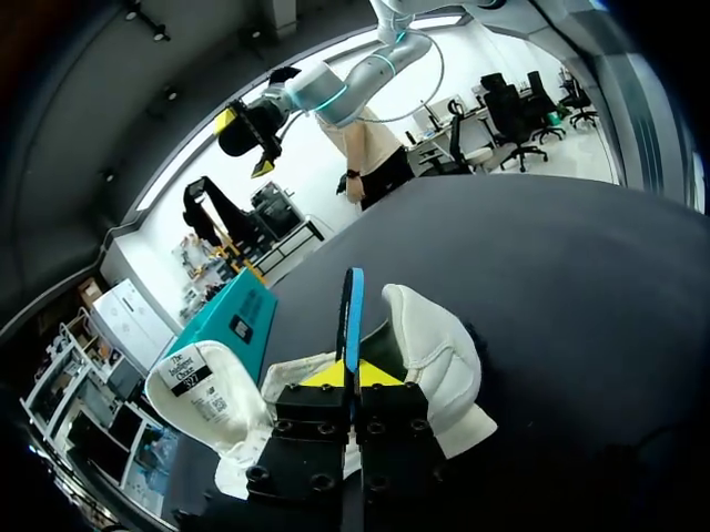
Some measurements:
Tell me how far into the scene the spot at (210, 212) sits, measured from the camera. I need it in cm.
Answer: It's 248.1 cm away.
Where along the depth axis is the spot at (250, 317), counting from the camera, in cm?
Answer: Roughly 49.4 cm from the viewpoint.
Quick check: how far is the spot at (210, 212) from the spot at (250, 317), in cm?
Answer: Straight line: 266.0 cm.
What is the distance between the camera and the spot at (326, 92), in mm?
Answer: It's about 401 mm away.
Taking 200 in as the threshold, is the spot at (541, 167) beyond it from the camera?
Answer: no
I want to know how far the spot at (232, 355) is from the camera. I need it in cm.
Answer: Looks like 14.1 cm.
